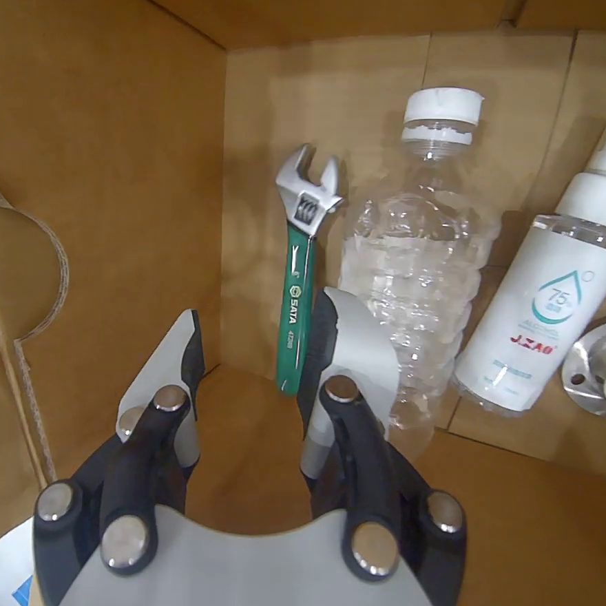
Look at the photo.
object width the white label located at 556,284 ... 3.7 centimetres
the white label located at 556,284 max extent ... 8.0 centimetres
the white label located at 556,284 distance to camera ... 12.9 centimetres
